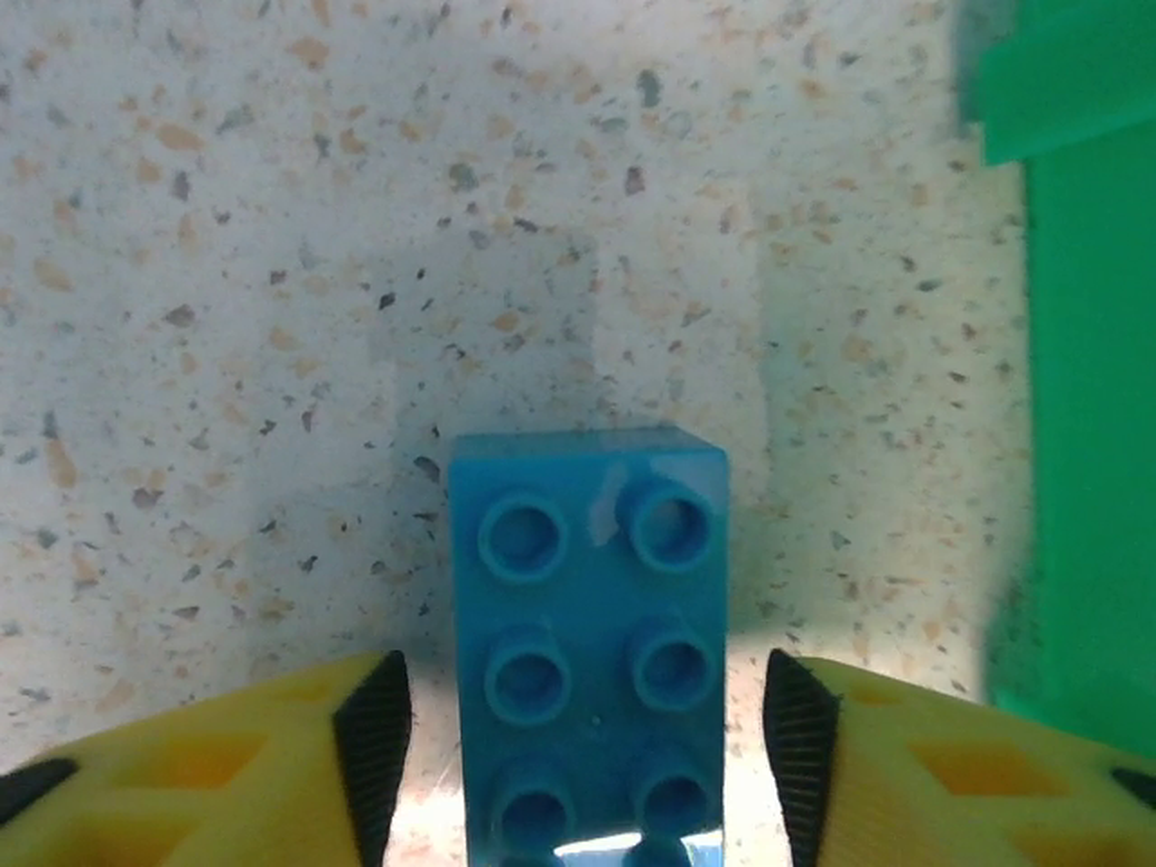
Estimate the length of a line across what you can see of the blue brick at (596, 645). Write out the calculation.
Physical span ≈ 3.0 cm
Opposite edges: (458, 651), (723, 640)
Apparent span = sqrt((723 - 458)^2 + (651 - 640)^2) = 265 px
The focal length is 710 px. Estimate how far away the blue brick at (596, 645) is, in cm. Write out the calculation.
Distance = focal length * physical span / apparent span = 710 * 3.0 / 265 = 8.0 cm
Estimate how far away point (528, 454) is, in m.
0.078
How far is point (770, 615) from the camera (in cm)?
10.3
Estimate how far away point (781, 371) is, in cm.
9.8
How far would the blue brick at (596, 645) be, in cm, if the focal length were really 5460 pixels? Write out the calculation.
Distance = focal length * physical span / apparent span = 5460 * 3.0 / 265 = 61.8 cm
